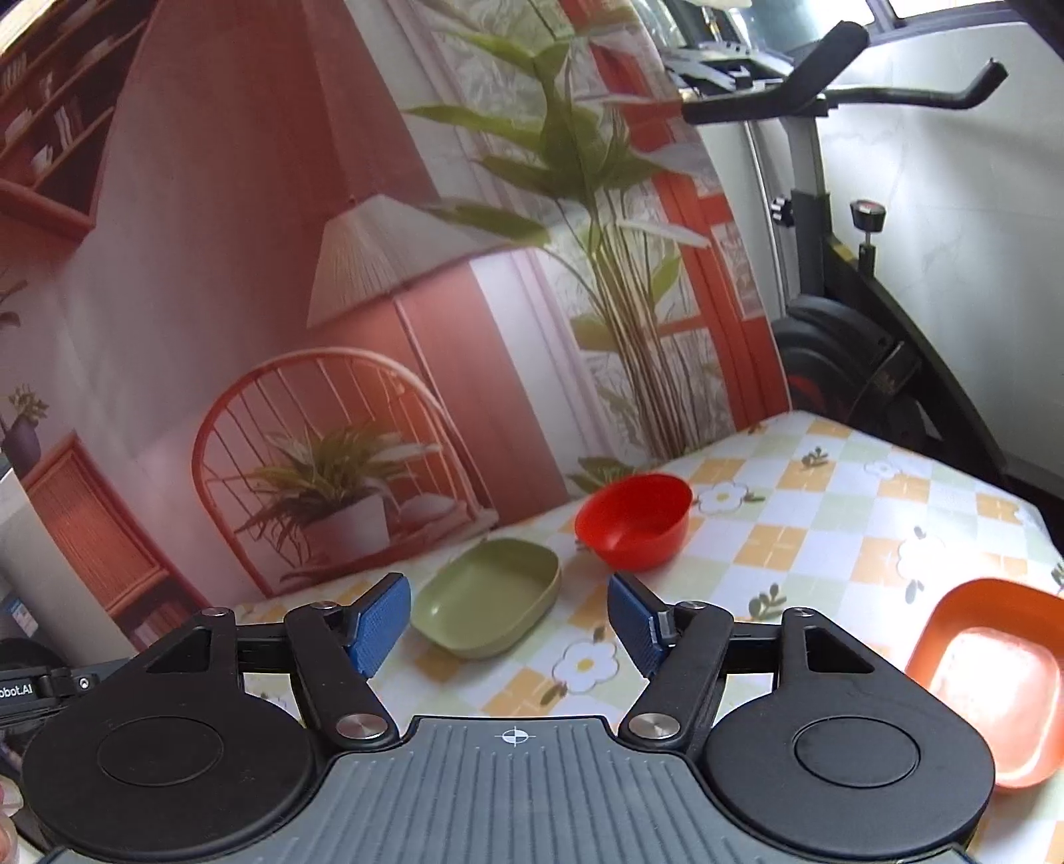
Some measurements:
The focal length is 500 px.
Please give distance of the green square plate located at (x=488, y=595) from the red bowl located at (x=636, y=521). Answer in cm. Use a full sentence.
A string stretched from the green square plate located at (x=488, y=595) to the red bowl located at (x=636, y=521) would measure 17.0 cm.
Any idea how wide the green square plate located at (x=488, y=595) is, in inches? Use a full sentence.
The width across the green square plate located at (x=488, y=595) works out to 5.7 in.
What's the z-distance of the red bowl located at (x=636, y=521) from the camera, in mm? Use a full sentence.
The estimated depth of the red bowl located at (x=636, y=521) from the camera is 496 mm.
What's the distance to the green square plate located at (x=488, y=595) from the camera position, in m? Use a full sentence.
The green square plate located at (x=488, y=595) is at a depth of 0.506 m.
